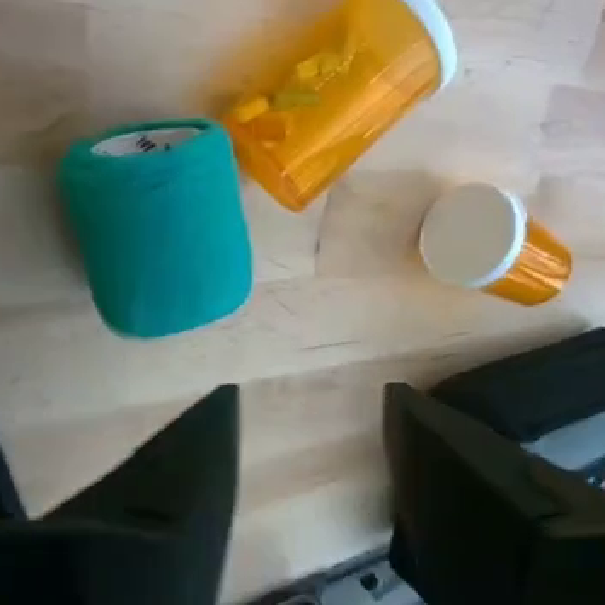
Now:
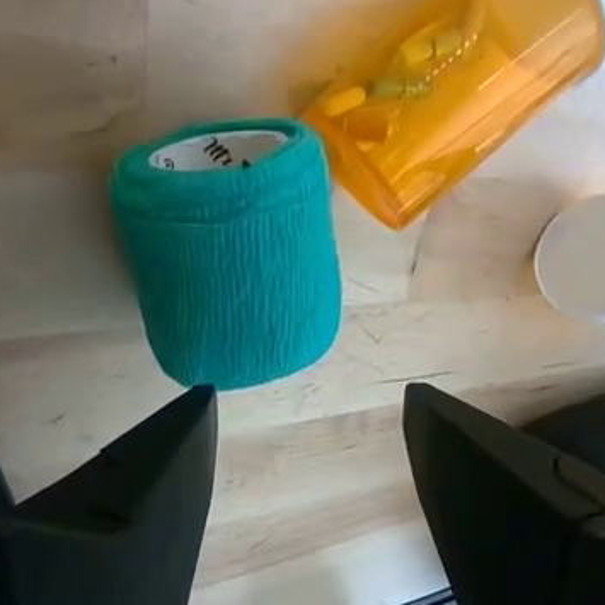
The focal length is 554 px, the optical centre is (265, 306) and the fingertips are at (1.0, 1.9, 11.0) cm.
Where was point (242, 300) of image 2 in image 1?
[169, 257]
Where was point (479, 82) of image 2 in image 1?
[354, 93]
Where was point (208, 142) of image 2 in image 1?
[139, 138]
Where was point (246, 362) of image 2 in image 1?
[174, 312]
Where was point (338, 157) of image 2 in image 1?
[247, 153]
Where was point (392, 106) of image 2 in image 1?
[289, 112]
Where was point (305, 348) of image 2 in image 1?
[223, 299]
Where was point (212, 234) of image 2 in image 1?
[143, 201]
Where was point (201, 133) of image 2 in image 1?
[133, 131]
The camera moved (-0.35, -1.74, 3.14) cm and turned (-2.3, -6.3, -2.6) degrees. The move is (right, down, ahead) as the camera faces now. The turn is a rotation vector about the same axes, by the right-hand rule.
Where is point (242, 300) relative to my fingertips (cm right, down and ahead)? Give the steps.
Same point in image 1: (169, 257)
Lens distortion: small
With the camera's turn undone = (169, 257) rotated by (2.3, 6.3, 2.6) degrees = (233, 232)
Shift in y = 232 − 300 = -68 px
Pixels from centre = 232 − 306 = -74 px
Depth = (focal length × move down − pixels from centre × move ahead) / shift = (554 × (-1.74) − (-74) × 3.14) / (-68) = (-963.96 − (-232.36)) / (-68) = -731.6 / (-68) = 10.8 cm
Right of the camera = (x − centre x) × depth / focal length = (242 − 265) × 10.8 / 554 = -0.4 cm
Down from the camera = (y − centre y) × depth / focal length = (300 − 306) × 10.8 / 554 = -0.1 cm
From the fingertips = (right, down, depth) − fingertips = (-0.4, -0.1, 10.8) − (1.0, 1.9, 11.0) = (-1.4, -2.0, -0.2) cm
Between the fingers? no
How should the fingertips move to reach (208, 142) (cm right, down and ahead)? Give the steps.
Same point in image 1: (139, 138)
Lens distortion: small
With the camera's turn undone = (139, 138) rotated by (2.3, 6.3, 2.6) degrees = (209, 112)
Shift in y = 112 − 142 = -30 px
Pixels from centre = 112 − 306 = -194 px
Depth = (focal length × move down − pixels from centre × move ahead) / shift = (554 × (-1.74) − (-194) × 3.14) / (-30) = (-963.96 − (-609.16)) / (-30) = -354.8 / (-30) = 11.8 cm
Right of the camera = (x − centre x) × depth / focal length = (208 − 265) × 11.8 / 554 = -1.2 cm
Down from the camera = (y − centre y) × depth / focal length = (142 − 306) × 11.8 / 554 = -3.5 cm
From the fingertips = (right, down, depth) − fingertips = (-1.2, -3.5, 11.8) − (1.0, 1.9, 11.0) = (-2.2, -5.4, 0.8) cm
Between the fingers? no
